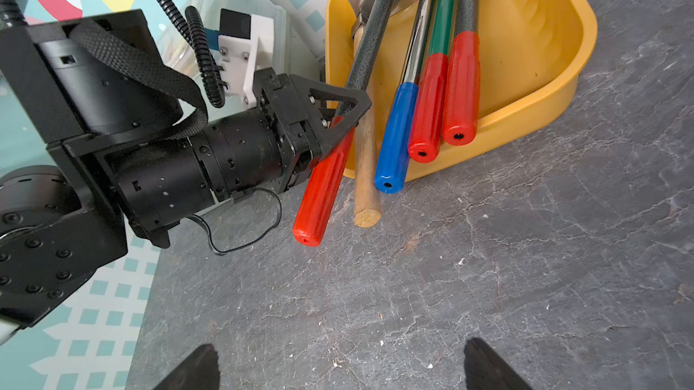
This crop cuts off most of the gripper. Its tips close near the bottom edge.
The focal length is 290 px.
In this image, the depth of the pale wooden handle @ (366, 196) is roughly 0.24 metres.
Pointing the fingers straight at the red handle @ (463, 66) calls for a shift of 0.11 metres right and 0.08 metres up.
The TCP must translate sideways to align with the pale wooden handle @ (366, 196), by 0.02 metres right.
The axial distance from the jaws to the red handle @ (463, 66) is 0.21 metres.
